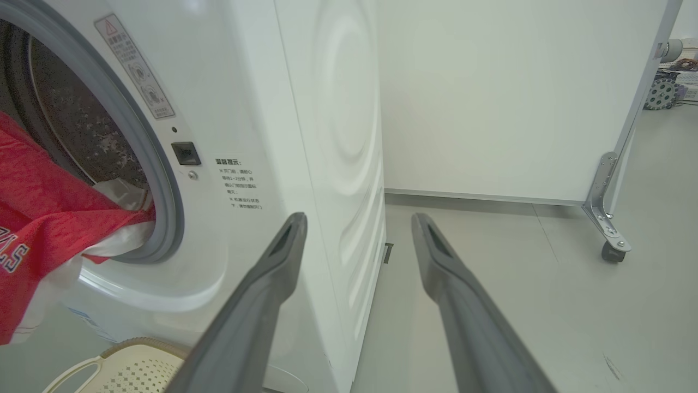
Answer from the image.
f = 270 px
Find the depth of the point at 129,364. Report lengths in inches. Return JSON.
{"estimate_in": 17.8}
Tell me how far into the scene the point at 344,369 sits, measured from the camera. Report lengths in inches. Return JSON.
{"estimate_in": 16.7}
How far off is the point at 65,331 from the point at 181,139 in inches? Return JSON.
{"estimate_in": 32.0}
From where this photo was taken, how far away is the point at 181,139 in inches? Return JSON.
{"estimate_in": 9.1}
